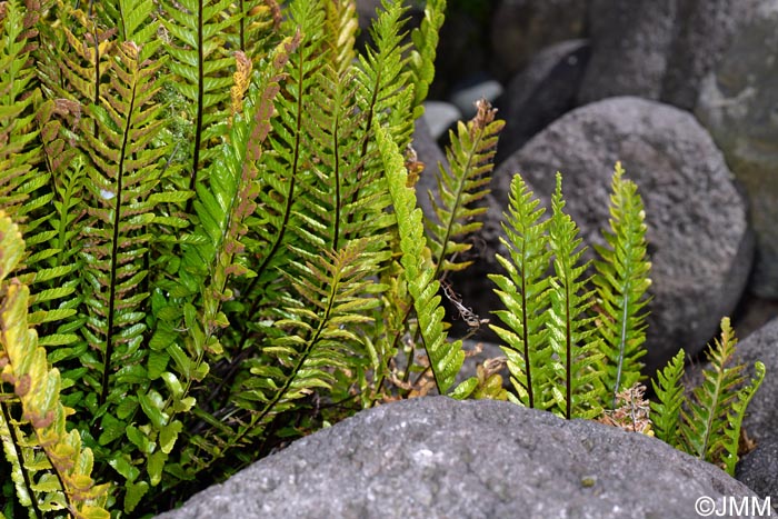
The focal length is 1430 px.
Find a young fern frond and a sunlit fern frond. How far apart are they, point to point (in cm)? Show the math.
Young fern frond: pixel (222, 251), depth ~ 112.1 cm
Sunlit fern frond: pixel (119, 212), depth ~ 115.4 cm
Offset in the image plane ~ 9.2 cm
Depth offset = 115.4 - 112.1 = 3.3 cm
Straight-line distance = sqrt(offset in the image plane**2 + depth offset**2) = sqrt(9.2**2 + 3.3**2) = 9.8 cm
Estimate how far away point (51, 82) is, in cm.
122.0
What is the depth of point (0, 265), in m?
0.98
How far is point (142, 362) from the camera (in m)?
1.24
